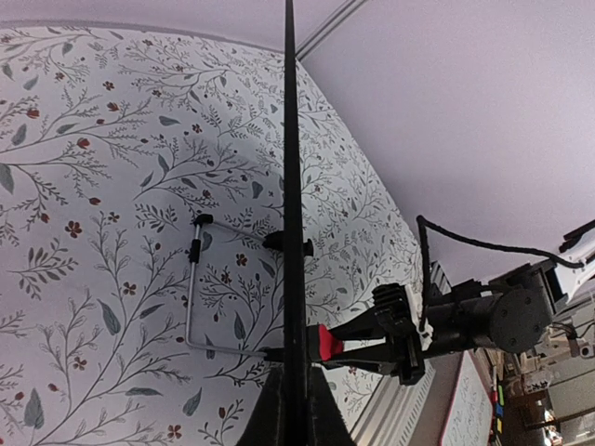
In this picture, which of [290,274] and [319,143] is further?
[319,143]

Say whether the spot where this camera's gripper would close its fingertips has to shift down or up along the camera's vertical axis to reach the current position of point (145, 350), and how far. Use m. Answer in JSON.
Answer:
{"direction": "down", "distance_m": 0.068}

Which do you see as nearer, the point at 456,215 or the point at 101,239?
the point at 101,239

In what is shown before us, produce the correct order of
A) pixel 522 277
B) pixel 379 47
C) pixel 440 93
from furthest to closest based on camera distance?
1. pixel 379 47
2. pixel 440 93
3. pixel 522 277

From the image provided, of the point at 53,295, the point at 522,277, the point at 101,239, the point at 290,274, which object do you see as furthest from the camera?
the point at 522,277

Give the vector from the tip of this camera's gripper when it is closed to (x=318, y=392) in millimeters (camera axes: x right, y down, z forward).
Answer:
(6, -6, -18)

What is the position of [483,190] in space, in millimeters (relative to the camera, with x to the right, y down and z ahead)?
(480, -73, 705)

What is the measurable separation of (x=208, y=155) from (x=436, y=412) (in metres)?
0.624

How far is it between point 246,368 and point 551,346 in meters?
1.378

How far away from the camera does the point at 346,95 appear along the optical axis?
0.847m

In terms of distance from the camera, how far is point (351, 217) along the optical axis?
0.607 m

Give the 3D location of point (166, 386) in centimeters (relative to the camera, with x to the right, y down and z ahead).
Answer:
(-11.7, 15.3, 24.6)

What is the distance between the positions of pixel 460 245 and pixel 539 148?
1.129 ft

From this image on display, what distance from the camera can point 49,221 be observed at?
23.5cm

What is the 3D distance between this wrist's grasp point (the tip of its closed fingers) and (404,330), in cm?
18.5

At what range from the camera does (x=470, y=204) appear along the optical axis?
0.734m

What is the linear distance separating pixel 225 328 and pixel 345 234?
308 millimetres

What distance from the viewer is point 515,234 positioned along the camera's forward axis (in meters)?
0.680

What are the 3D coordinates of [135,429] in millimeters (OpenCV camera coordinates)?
(-136, 180, 206)

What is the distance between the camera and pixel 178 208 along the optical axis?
0.348 meters

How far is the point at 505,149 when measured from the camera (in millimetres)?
648

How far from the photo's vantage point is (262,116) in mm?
560

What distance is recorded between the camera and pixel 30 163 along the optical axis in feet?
0.780

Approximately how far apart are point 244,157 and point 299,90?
0.351 metres

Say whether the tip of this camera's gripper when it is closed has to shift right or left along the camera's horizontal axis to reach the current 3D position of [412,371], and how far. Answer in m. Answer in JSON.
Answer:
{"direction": "right", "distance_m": 0.115}

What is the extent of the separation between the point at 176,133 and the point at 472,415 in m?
0.882

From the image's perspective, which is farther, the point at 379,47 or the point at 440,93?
the point at 379,47
